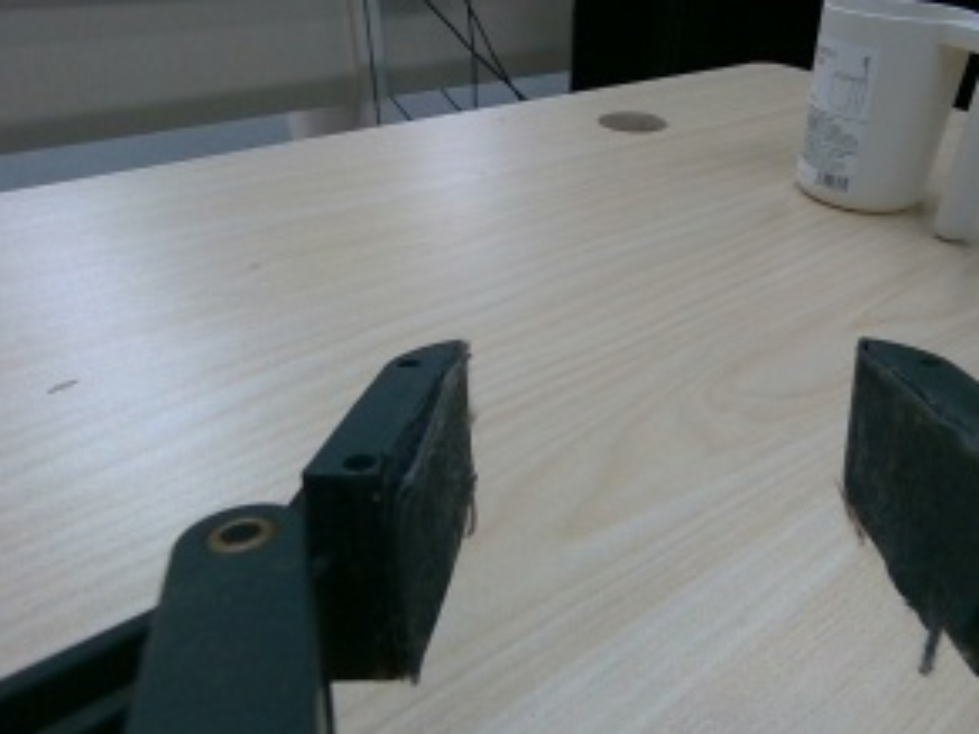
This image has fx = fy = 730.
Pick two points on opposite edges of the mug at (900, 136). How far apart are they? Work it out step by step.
True size: about 11.2 cm
Edge pixels: (878, 211), (941, 5)
Size in pixels = sqrt((941 - 878)^2 + (211 - 5)^2) = 215 px
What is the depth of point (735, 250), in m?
0.345
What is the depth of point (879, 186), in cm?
37.8
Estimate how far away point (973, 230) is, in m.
0.360
